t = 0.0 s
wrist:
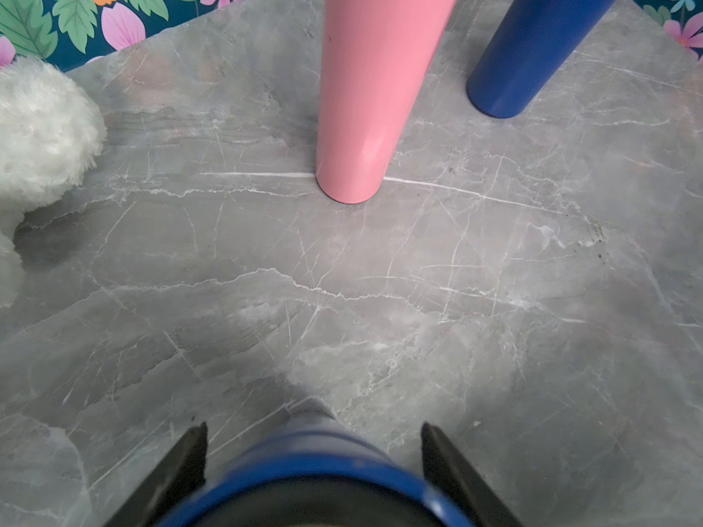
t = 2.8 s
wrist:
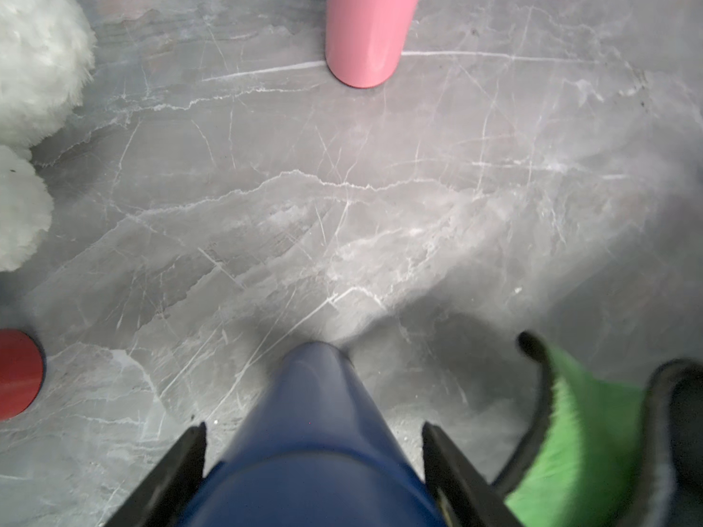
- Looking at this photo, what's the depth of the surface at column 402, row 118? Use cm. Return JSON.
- {"value_cm": 27.2}
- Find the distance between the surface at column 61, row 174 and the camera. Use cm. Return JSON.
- {"value_cm": 24.1}
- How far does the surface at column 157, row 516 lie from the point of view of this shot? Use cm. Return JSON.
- {"value_cm": 6.5}
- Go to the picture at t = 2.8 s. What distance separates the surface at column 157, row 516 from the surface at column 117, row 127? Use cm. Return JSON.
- {"value_cm": 29.0}
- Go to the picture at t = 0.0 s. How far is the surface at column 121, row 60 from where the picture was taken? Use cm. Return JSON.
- {"value_cm": 30.6}
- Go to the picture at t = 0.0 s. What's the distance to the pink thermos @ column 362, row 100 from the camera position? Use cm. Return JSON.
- {"value_cm": 17.9}
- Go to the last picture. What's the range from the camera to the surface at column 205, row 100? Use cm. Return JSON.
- {"value_cm": 25.9}
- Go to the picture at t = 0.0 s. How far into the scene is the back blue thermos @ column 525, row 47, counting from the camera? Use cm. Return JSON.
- {"value_cm": 27.9}
